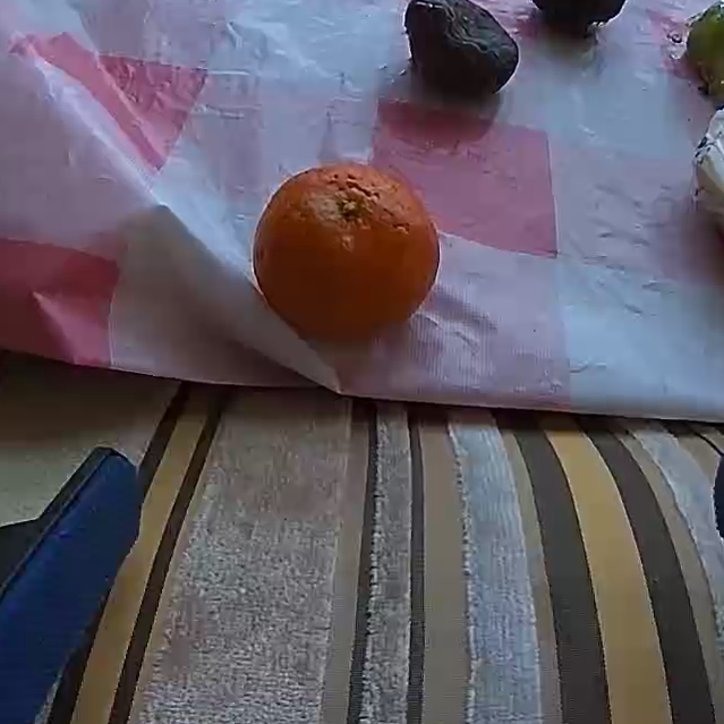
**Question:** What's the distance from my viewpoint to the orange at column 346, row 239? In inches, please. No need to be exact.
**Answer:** Roughly 6 in from the viewpoint.

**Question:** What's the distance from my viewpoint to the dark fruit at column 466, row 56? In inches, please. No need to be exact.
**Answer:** Roughly 8 in from the viewpoint.

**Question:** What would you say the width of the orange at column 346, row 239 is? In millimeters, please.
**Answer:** Around 40 mm across.

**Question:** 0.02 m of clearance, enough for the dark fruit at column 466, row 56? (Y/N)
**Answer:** N

